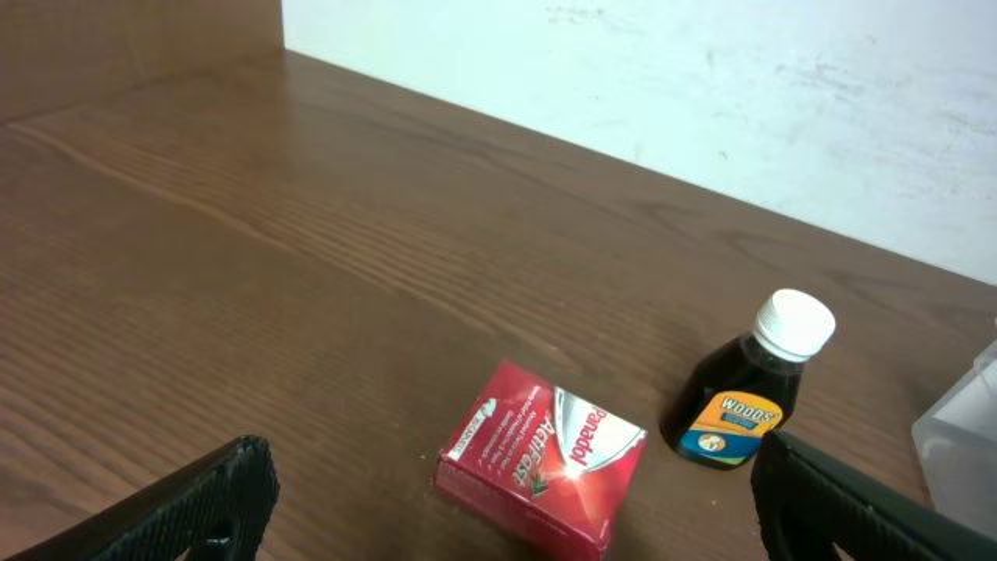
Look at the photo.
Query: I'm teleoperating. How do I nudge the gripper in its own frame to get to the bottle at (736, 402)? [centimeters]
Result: Go 12.1 cm right, 9.8 cm down and 13.5 cm forward.
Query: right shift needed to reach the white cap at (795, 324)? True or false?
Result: True
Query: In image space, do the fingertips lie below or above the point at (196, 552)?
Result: The fingertips appear above the point at (196, 552) in the picture.
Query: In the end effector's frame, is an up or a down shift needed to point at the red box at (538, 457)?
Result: You'd move down.
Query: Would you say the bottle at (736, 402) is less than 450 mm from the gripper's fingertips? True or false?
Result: True
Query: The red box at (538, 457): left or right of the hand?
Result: Right, that's it.
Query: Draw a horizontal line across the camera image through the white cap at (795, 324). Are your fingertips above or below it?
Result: In the camera image, the fingertips are below the white cap at (795, 324).
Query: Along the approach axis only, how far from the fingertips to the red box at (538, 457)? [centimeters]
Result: 10.9 cm forward.
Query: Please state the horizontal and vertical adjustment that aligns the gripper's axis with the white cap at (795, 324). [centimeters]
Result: Move 13.5 cm right and 4.7 cm down.
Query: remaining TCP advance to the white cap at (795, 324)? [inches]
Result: Roughly 5.1 in.
